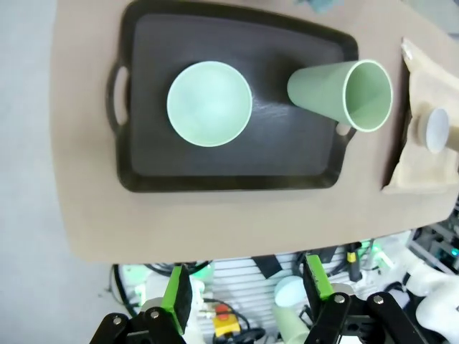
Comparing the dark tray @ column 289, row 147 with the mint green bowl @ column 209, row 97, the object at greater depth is the dark tray.
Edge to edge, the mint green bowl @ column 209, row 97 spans 122 mm.
